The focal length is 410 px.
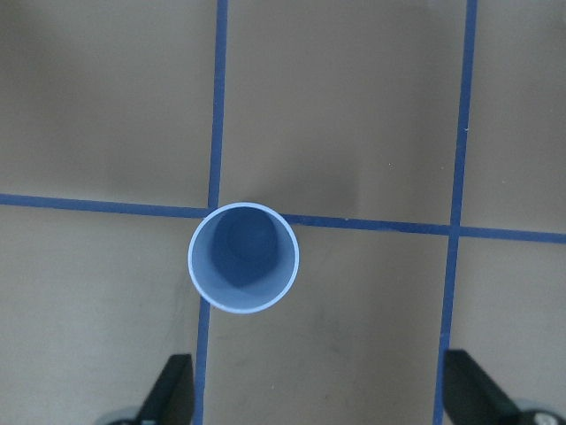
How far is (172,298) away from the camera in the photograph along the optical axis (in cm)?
39.3

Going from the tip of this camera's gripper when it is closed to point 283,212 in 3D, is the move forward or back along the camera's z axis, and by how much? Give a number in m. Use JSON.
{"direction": "forward", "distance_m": 0.233}

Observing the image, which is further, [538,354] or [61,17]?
[538,354]

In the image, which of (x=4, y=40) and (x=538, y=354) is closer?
(x=4, y=40)

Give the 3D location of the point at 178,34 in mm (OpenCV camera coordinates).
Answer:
(-103, -163, 380)

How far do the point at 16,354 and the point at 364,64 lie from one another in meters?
0.434

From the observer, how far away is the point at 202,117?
0.385m

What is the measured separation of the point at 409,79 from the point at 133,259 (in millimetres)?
314

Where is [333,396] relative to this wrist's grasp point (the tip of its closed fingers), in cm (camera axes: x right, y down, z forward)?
(3.4, 12.4, 24.4)

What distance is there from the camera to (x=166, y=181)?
1.270 ft

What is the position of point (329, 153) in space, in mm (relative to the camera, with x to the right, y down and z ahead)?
(39, -54, 391)

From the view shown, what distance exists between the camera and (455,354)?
138 mm

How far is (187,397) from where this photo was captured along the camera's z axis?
13.7cm

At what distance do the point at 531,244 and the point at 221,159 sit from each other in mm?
315

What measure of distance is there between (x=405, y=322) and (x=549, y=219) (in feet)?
0.575

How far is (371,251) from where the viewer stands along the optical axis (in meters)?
0.398

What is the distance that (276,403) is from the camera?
402 millimetres

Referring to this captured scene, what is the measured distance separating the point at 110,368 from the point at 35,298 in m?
0.098

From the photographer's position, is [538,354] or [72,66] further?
[538,354]

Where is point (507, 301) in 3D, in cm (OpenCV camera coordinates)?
(21.7, 9.1, 40.4)

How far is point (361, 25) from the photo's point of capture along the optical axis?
38.5cm

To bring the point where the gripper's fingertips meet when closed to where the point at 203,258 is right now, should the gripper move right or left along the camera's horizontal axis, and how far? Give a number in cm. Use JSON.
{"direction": "left", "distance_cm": 7.7}

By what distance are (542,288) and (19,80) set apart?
54.2cm

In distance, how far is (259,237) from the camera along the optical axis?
39.3 cm

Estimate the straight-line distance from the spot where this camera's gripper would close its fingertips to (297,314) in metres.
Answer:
0.243
